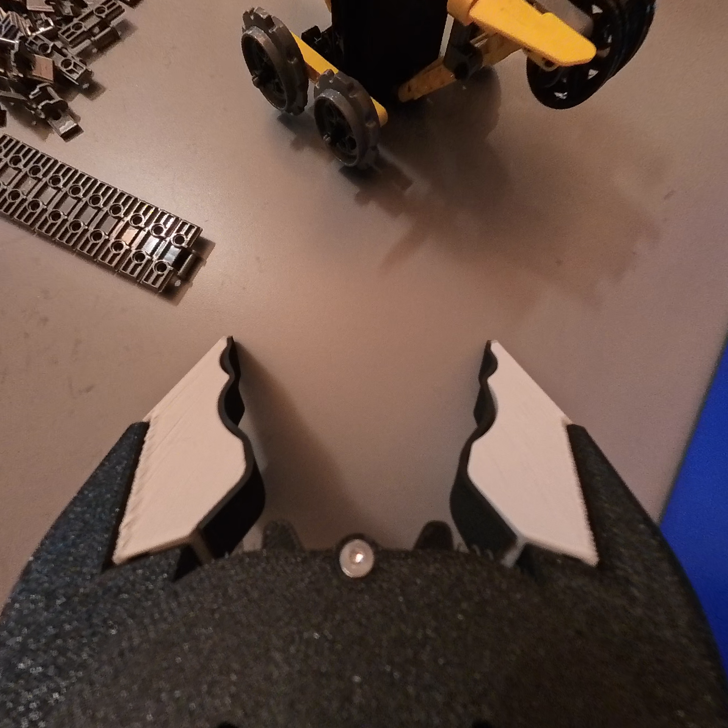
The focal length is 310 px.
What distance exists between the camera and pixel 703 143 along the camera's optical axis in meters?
0.17

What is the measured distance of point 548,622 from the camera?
0.147ft

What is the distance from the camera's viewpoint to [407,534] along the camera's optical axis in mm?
133

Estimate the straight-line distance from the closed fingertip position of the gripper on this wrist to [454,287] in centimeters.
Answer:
5.2

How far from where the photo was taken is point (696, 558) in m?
0.11

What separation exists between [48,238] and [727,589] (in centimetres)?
31.4

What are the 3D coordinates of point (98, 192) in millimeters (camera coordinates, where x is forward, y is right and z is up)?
(155, -135, 87)

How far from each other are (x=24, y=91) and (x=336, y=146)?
0.17 meters

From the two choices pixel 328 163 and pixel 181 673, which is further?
pixel 328 163

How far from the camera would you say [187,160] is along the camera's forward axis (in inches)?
6.53

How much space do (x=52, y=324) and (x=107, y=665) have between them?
0.17 m

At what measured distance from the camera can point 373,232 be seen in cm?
16.0

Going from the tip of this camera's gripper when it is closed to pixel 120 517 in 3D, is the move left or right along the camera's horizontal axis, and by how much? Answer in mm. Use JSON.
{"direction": "left", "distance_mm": 49}

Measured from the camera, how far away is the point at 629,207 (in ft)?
0.54

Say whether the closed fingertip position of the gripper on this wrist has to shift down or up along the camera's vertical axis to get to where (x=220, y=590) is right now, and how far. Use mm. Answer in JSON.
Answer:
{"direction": "down", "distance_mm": 50}

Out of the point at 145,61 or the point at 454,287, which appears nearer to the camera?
the point at 454,287

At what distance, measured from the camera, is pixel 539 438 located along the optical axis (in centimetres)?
8.0

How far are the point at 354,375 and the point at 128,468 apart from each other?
0.09 meters

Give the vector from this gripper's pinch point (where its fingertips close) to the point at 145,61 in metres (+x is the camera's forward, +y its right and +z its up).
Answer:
(0.024, -0.127, 0.161)

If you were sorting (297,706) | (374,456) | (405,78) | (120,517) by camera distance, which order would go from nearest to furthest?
(297,706), (120,517), (374,456), (405,78)

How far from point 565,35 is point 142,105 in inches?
8.15

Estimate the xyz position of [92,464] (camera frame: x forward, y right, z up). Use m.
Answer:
(0.137, -0.121, -0.045)

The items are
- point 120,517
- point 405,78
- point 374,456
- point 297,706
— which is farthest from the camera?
point 405,78

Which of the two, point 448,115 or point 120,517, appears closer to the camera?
point 120,517

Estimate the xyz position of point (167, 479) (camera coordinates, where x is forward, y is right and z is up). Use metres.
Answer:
(0.069, -0.045, -0.026)

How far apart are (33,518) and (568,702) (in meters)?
0.20

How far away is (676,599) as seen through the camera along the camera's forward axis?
0.166ft
